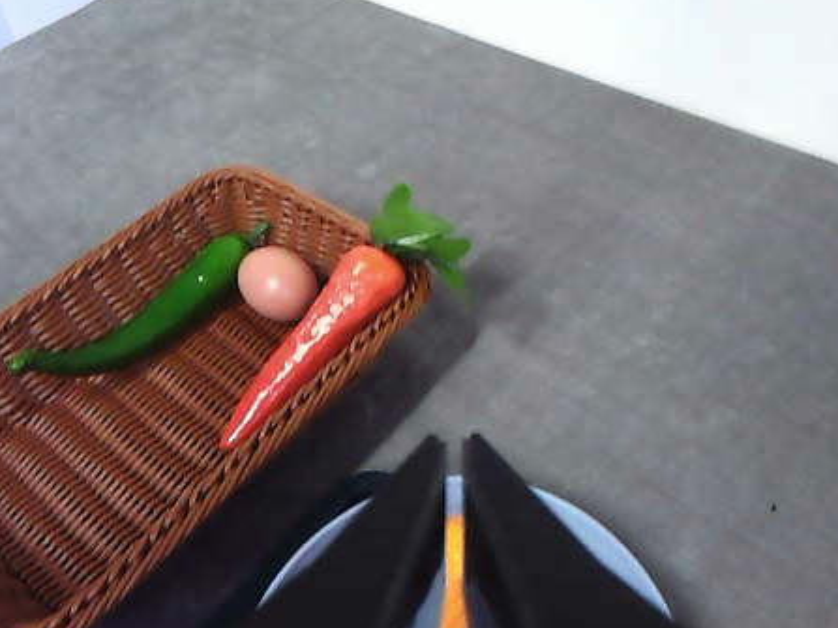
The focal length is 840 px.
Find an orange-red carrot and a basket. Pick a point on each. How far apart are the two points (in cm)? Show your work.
Orange-red carrot: at (366, 282), depth ≈ 46.6 cm
Basket: at (25, 497), depth ≈ 46.0 cm
Difference in the image plane ≈ 21.8 cm
Depth difference = 46.6 - 46.0 = 0.6 cm
Straight-line distance = √(difference in the image plane² + depth difference²) = √(21.8² + 0.6²) = 21.8 cm
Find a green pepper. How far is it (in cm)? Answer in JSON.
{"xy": [207, 276], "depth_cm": 53.5}
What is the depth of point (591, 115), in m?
0.698
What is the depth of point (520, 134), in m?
0.687
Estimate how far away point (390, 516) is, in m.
0.093
